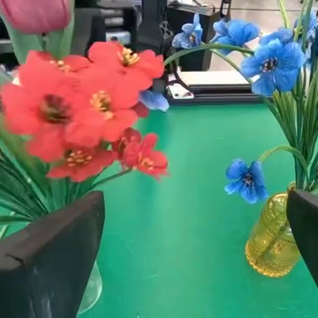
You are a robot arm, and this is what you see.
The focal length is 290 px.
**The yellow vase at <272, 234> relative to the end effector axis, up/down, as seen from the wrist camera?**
In the gripper frame, the yellow vase at <272, 234>'s up/down displacement from the approach line is 13.6 cm down.

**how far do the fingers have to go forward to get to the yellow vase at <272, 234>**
The fingertips would draw level with the yellow vase at <272, 234> after a forward move of 17.3 cm.

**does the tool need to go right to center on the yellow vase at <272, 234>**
Yes

